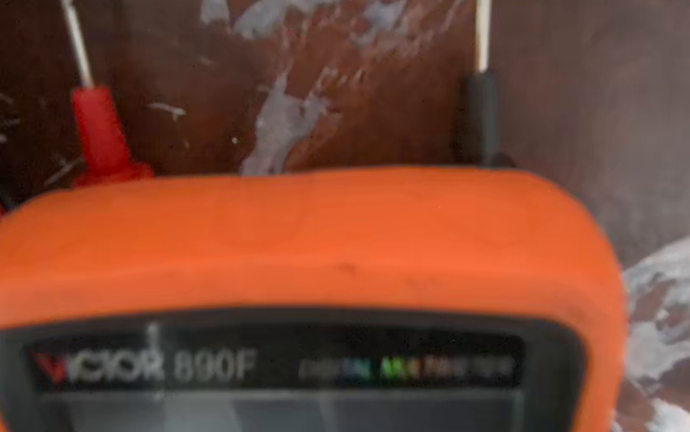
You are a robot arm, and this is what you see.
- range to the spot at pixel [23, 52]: 0.089 m.
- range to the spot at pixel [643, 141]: 0.094 m.
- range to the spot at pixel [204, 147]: 0.095 m.
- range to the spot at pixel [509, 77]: 0.090 m.
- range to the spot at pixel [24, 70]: 0.090 m.
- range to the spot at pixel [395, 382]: 0.060 m.
